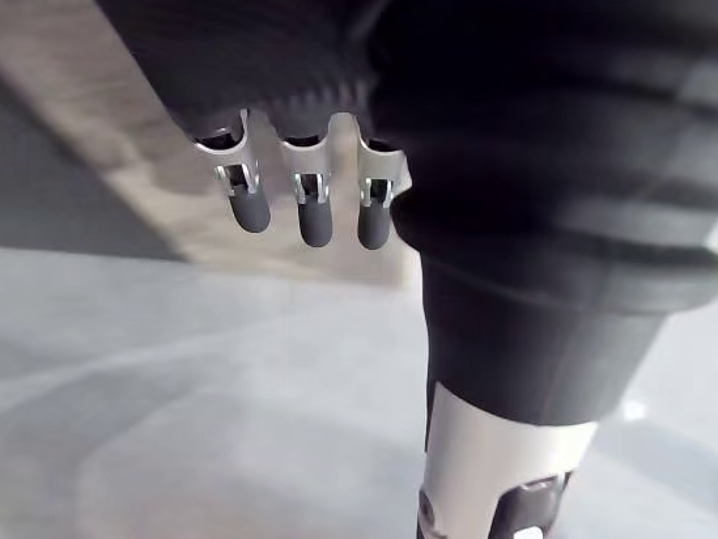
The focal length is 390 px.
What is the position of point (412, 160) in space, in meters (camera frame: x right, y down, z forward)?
(0.008, -0.017, 0.061)

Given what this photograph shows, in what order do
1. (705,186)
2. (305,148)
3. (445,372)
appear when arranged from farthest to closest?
(305,148)
(445,372)
(705,186)

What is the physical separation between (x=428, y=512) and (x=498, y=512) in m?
0.021

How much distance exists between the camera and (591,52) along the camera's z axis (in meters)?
0.040

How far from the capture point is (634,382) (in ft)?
0.646

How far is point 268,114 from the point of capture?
8.9 cm

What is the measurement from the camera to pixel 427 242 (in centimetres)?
6.1

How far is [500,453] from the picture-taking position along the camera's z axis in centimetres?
6.9

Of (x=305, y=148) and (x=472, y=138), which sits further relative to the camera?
(x=305, y=148)

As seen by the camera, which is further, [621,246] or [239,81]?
[239,81]

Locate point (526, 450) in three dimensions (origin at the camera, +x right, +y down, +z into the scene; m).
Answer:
(0.030, 0.032, 0.066)

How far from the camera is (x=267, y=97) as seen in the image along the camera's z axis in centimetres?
8.0

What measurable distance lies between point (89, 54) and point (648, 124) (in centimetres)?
22.9

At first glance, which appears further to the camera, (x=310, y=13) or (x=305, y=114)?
(x=305, y=114)

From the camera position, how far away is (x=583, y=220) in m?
0.048

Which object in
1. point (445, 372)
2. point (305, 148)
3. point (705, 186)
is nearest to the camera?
point (705, 186)

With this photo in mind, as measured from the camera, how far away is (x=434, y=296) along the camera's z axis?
6.6 cm

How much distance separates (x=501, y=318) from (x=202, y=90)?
0.234 feet

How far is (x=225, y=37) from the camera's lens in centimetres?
7.1

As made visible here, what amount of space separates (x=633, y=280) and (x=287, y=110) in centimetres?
7.2

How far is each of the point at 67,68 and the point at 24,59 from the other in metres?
0.029

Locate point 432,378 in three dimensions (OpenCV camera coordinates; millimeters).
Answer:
(15, 22, 78)

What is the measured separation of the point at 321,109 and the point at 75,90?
0.193 metres
